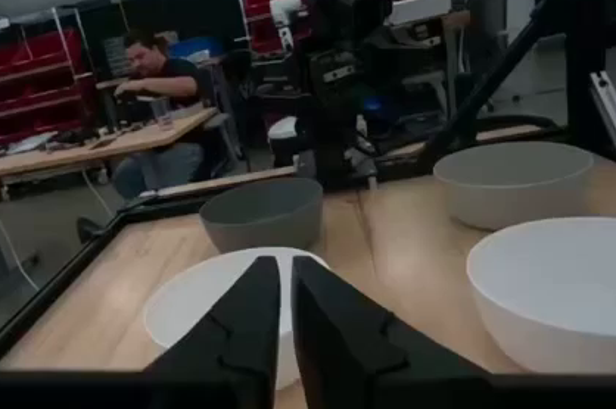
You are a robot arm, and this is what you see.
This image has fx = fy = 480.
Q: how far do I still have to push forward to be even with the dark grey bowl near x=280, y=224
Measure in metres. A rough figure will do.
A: 0.40m.
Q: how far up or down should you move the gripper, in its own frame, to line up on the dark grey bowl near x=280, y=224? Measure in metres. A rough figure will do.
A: 0.15m down.
